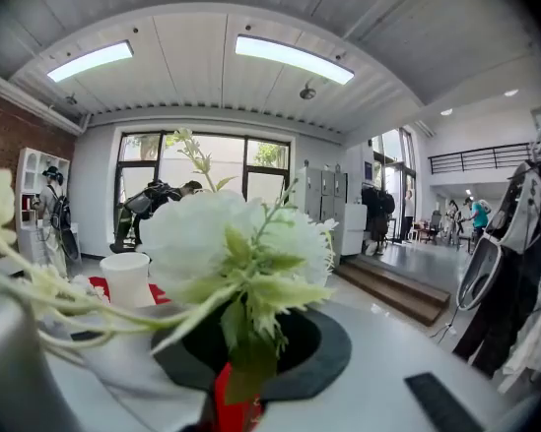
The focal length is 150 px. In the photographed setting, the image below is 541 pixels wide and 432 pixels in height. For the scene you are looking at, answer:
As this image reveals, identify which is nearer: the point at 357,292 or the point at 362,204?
the point at 357,292

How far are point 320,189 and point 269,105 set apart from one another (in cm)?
172.8

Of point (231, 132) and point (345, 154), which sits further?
point (345, 154)

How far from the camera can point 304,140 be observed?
9.604 ft

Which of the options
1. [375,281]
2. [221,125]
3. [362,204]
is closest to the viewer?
[375,281]

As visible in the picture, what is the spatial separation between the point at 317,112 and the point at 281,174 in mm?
1424

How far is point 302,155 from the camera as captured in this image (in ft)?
9.600

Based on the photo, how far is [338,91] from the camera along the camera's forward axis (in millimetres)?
1742

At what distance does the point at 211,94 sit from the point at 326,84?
175.3 cm

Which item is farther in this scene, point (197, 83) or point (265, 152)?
point (265, 152)

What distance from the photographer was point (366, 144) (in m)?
3.442

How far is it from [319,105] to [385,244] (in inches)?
147.01

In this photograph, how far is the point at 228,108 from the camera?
231.0 centimetres

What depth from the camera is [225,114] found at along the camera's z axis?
2.319 meters

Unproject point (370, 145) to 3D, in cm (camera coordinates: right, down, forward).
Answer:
(274.6, -191.9, 349.0)

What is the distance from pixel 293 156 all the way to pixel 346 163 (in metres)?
1.366

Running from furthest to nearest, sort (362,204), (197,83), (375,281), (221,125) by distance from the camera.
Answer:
(362,204) → (221,125) → (375,281) → (197,83)

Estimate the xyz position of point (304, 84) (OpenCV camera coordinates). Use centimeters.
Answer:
(51.0, -185.9, 168.7)

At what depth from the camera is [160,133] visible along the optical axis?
7.477 ft

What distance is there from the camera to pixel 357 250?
2.874 metres

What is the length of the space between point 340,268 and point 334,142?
2.683 m

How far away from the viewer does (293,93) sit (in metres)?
1.921

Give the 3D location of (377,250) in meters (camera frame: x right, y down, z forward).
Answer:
(2.410, 0.762, 2.944)
